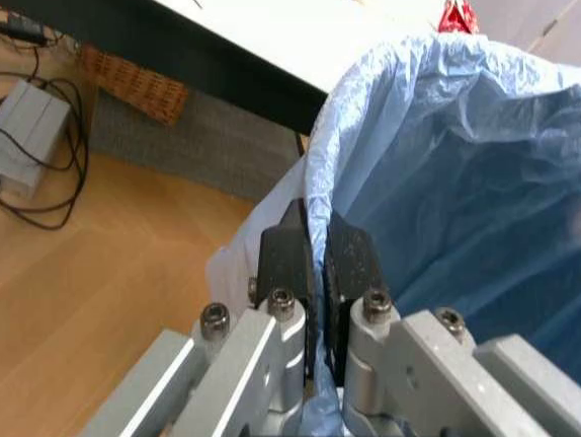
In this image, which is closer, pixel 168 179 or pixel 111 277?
pixel 111 277

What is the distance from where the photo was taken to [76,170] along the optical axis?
3.079 ft

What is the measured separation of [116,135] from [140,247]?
0.938 ft

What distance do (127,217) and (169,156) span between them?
22.1 cm

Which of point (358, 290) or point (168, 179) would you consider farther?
point (168, 179)

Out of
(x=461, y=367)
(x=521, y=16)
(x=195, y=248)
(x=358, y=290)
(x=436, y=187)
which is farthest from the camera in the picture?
(x=521, y=16)

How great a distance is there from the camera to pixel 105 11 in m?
0.18

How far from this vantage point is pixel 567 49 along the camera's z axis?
51.05 inches

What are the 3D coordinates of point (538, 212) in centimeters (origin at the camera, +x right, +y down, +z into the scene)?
(15.0, -0.3, 19.8)

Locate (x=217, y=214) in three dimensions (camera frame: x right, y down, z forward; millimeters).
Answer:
(-262, -10, 1166)

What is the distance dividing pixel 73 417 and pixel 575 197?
2.885 ft

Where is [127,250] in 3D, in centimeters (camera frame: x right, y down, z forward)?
(-46.6, 7.0, 92.0)

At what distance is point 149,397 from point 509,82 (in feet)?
0.63

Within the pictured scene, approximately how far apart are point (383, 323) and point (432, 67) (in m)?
0.12

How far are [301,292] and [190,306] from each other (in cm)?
92.8

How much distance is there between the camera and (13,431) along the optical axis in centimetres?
63.3

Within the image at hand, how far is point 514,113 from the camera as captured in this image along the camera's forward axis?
0.18 m

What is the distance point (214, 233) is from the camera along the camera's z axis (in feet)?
3.68

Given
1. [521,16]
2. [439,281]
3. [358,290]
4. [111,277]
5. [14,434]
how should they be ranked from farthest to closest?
[521,16], [111,277], [14,434], [439,281], [358,290]

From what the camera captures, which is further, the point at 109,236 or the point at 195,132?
the point at 195,132

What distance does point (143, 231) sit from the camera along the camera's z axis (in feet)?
3.19

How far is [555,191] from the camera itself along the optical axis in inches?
7.53

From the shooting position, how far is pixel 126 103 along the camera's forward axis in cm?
99.2
